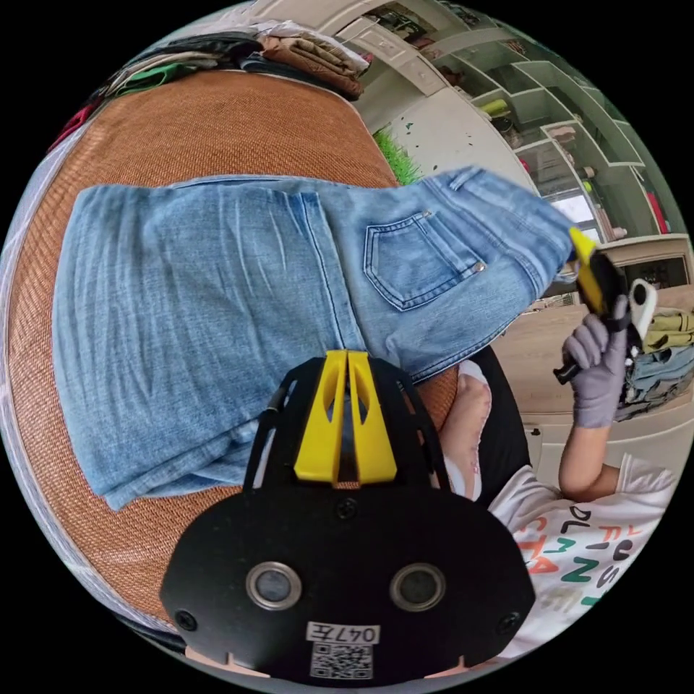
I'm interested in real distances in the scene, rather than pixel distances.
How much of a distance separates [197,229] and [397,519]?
0.825 feet

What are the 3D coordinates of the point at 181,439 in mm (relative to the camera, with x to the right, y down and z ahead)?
(-135, 70, 122)

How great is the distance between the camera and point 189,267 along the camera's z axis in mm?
140

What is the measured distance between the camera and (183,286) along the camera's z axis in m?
0.137

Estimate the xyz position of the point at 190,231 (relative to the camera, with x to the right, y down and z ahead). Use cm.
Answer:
(-15.2, -11.6, 13.9)

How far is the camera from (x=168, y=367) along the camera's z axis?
0.125 metres

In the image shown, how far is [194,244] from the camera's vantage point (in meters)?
0.142

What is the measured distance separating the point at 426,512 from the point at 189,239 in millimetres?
249

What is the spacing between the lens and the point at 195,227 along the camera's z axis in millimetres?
142

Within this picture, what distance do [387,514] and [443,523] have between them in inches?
0.65

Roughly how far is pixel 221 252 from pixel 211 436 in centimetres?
16.7

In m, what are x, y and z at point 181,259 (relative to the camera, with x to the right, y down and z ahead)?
(-0.152, -0.084, 0.134)

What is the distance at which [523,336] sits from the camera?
3.153ft

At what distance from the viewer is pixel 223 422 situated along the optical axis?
0.147 metres

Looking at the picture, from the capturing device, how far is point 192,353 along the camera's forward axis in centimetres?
13.9

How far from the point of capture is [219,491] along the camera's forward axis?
0.152 meters
